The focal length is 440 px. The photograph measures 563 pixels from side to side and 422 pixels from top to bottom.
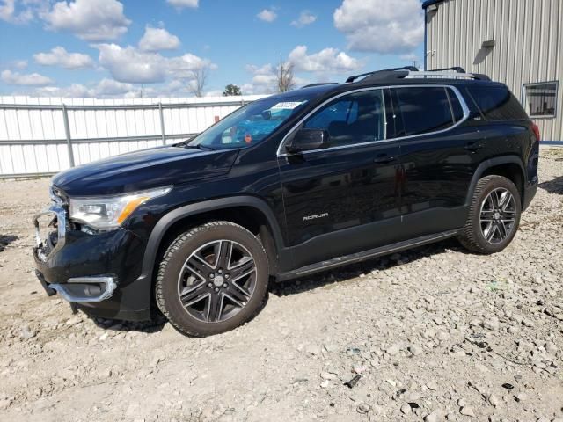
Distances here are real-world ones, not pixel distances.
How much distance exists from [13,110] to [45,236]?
12.1 m

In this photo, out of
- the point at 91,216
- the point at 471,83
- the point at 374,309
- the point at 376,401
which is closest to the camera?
the point at 376,401

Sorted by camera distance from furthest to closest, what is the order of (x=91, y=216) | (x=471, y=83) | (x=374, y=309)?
(x=471, y=83) → (x=374, y=309) → (x=91, y=216)

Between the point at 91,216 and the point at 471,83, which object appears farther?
the point at 471,83

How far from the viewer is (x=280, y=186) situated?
3352 millimetres

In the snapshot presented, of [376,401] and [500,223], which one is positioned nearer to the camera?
[376,401]

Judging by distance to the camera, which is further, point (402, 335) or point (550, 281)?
point (550, 281)

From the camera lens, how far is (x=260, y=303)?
3.51 m

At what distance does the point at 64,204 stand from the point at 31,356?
1144 mm

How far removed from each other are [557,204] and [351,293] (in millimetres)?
4785

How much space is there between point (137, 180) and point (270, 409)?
1688mm

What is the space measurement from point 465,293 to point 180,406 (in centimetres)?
260

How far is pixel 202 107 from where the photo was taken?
16.2 meters

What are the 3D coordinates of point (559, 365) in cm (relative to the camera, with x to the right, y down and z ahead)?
(173, 96, 271)

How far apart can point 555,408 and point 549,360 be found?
1.62 feet

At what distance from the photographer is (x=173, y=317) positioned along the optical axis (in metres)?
3.09

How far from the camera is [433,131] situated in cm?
418

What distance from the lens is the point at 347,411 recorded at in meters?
2.43

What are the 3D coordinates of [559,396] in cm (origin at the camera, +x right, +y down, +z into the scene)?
(155, 104, 243)

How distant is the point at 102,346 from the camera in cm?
328

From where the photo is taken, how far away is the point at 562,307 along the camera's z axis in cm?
344

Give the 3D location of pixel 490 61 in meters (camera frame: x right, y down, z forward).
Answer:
(7.54, -5.41, 15.72)

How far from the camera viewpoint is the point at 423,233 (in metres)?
4.21
